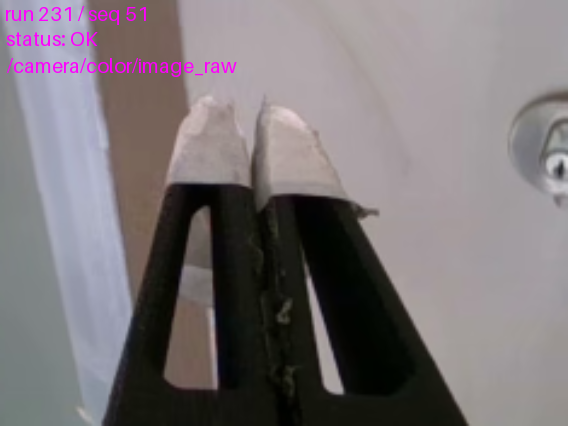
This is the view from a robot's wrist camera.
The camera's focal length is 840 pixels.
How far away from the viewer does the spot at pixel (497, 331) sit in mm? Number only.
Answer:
349
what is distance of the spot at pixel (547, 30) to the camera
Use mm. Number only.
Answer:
280
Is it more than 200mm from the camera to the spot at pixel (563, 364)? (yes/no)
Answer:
yes
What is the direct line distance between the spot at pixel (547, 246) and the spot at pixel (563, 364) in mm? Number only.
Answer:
51
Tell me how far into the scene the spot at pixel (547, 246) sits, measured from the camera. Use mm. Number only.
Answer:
322
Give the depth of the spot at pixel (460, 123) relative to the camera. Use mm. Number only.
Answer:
314
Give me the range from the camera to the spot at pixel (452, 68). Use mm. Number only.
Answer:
304
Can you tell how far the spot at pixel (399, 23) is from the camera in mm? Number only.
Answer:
304
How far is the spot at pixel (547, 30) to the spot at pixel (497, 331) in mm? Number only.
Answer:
126
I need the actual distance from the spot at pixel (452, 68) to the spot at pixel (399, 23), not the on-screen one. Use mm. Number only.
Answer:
24
